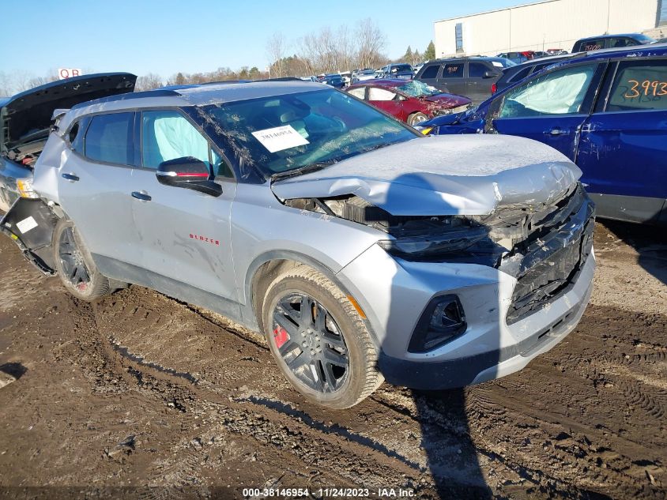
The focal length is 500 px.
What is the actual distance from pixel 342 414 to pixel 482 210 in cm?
141

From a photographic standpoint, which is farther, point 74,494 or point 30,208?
point 30,208

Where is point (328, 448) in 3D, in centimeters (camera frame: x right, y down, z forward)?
(-3, 104, 261)

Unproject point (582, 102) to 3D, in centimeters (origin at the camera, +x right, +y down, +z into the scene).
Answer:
(235, -140, 470)

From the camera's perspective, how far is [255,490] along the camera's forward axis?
2.38 metres

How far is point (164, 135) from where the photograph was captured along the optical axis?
3579 mm

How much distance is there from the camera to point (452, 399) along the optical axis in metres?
2.84

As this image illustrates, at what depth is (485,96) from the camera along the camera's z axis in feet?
52.0

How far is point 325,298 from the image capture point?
2.55 meters

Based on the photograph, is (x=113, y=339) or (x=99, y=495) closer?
(x=99, y=495)

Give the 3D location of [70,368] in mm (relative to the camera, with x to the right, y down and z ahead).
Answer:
(-1981, 894, 3739)

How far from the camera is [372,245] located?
7.84 ft

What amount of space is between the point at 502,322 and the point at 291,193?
1.27 metres

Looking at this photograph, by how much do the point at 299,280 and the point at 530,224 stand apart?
4.07 feet

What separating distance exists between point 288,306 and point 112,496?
50.7 inches

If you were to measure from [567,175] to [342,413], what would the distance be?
1.88 metres

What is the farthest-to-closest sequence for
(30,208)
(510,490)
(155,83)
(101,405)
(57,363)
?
1. (155,83)
2. (30,208)
3. (57,363)
4. (101,405)
5. (510,490)

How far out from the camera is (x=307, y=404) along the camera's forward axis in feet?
9.78

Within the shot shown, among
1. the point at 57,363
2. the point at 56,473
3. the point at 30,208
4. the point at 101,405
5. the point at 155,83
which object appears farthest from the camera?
the point at 155,83

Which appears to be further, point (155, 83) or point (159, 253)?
point (155, 83)

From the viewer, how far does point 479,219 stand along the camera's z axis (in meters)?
2.53

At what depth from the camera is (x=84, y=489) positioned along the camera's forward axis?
2.54 m

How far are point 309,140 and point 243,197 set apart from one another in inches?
28.7
